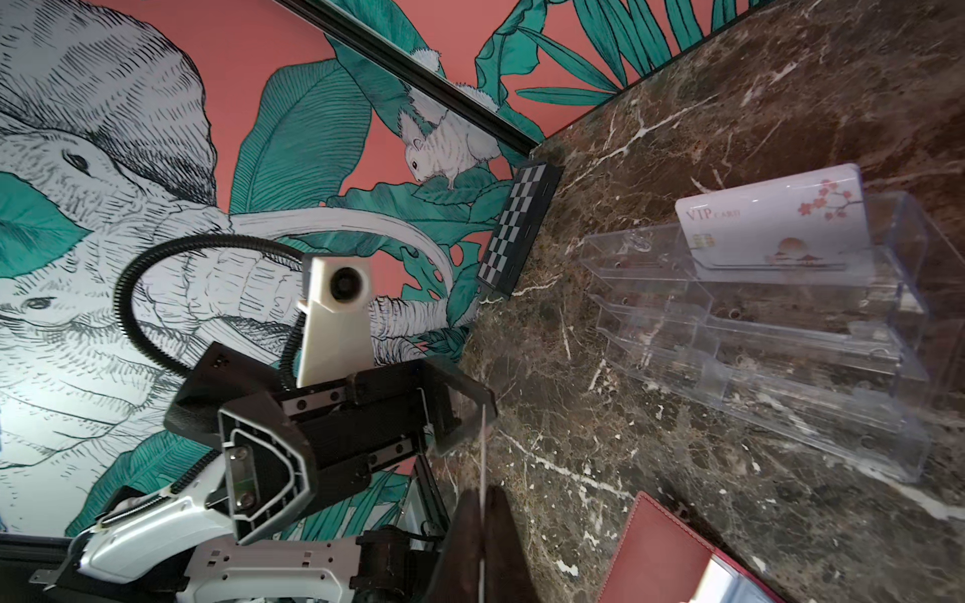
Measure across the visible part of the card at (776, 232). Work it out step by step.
Physical span: about 4.6 cm
Endpoints: (766, 181), (784, 267)
Span in pixels = sqrt((784 - 766)^2 + (267 - 181)^2) = 88 px
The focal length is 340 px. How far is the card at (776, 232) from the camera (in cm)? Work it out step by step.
Depth = focal length * physical span / span in pixels = 340 * 4.6 / 88 = 17.8 cm
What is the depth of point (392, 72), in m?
0.693
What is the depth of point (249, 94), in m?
0.619
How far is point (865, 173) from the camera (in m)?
0.227
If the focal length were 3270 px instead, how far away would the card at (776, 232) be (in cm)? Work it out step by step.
Depth = focal length * physical span / span in pixels = 3270 * 4.6 / 88 = 170.9 cm
